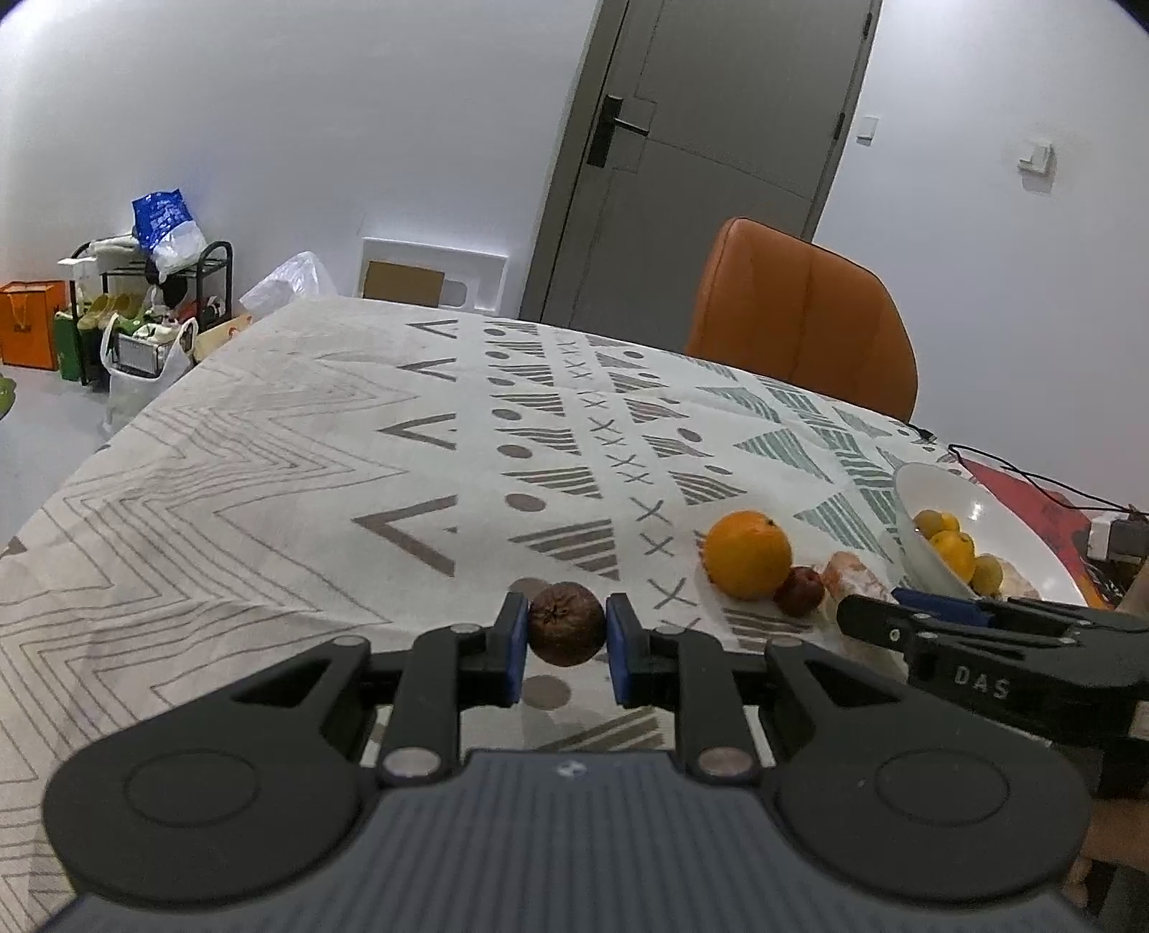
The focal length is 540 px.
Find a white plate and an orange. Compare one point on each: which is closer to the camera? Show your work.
White plate: pixel (995, 530), depth ≈ 33.5 cm
Orange: pixel (747, 555), depth ≈ 22.8 cm
Compare the depths: 22.8 < 33.5
Answer: orange
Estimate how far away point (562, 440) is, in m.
0.31
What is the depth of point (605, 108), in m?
1.30
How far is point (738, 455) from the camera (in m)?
0.35
